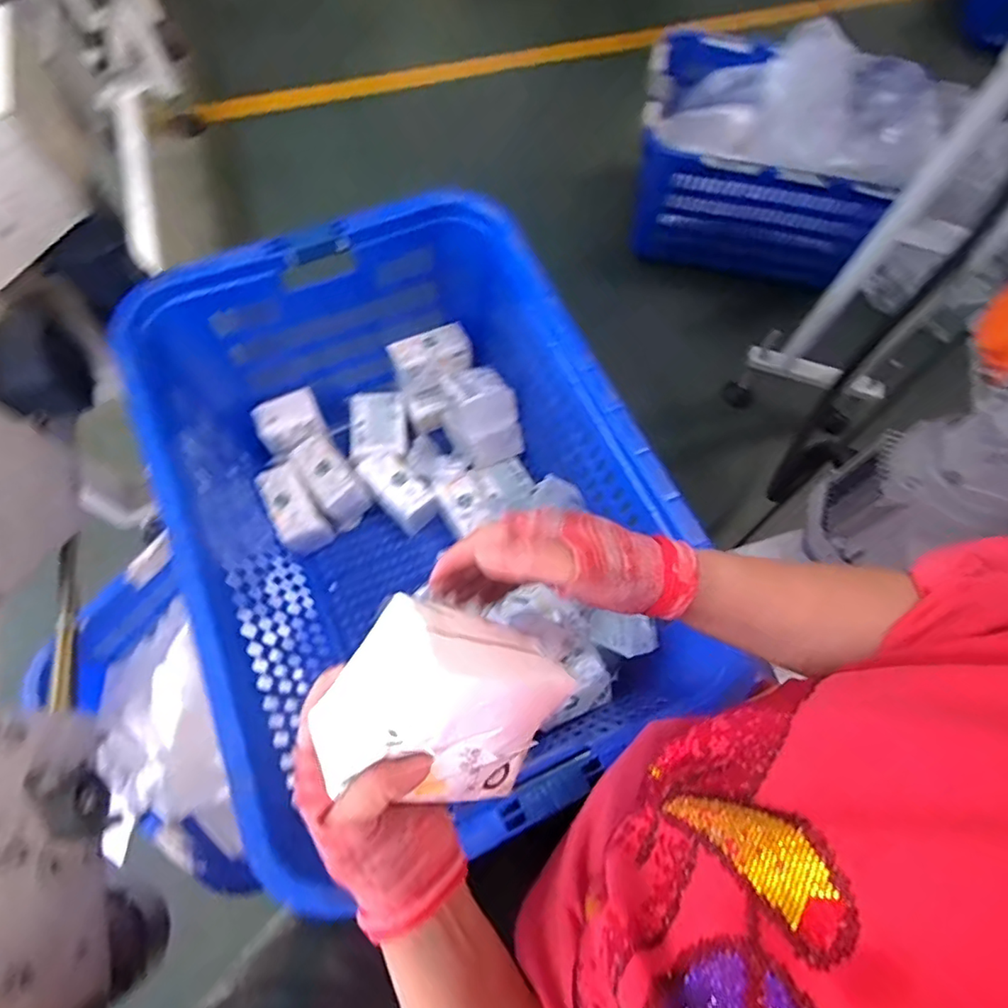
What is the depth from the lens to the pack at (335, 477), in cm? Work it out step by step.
Edges: (302, 441), (358, 523)
Real size parallel to the image plane ≈ 16.2 cm
Size in the image = √((358 − 302)² + (523 − 441)²) = 99 px
Focal length ≈ 560 px
Depth = focal length × real size / size in the image = 560 × 16.2 / 99 = 91.6 cm
